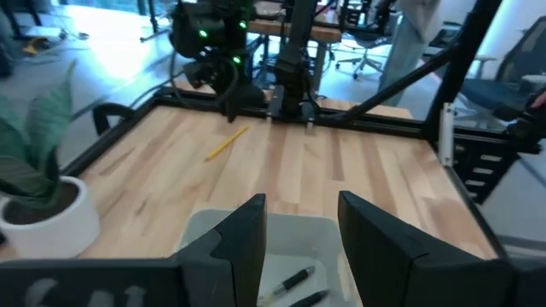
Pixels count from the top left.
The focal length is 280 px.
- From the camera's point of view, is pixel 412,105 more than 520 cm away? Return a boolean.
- false
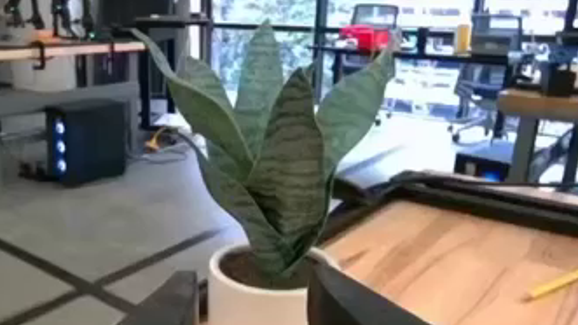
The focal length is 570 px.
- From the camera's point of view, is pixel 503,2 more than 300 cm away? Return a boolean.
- true
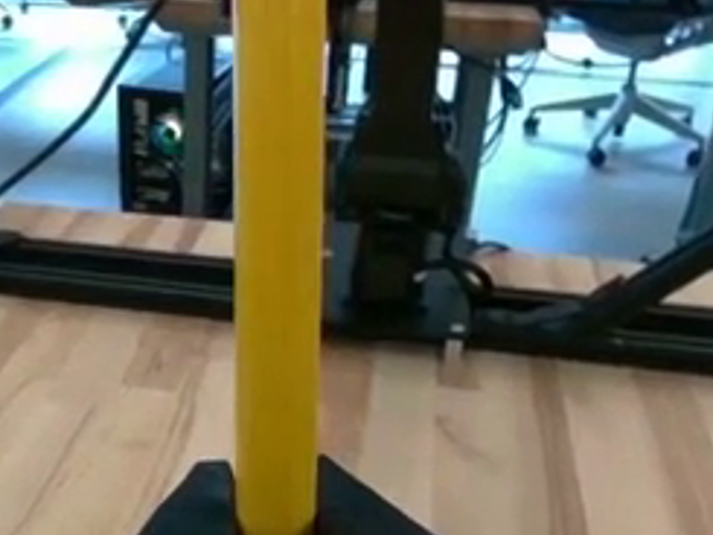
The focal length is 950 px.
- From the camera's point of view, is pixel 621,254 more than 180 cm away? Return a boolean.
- true
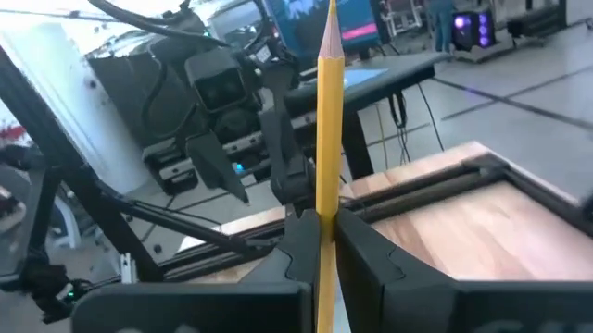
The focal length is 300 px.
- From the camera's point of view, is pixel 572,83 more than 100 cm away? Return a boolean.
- true
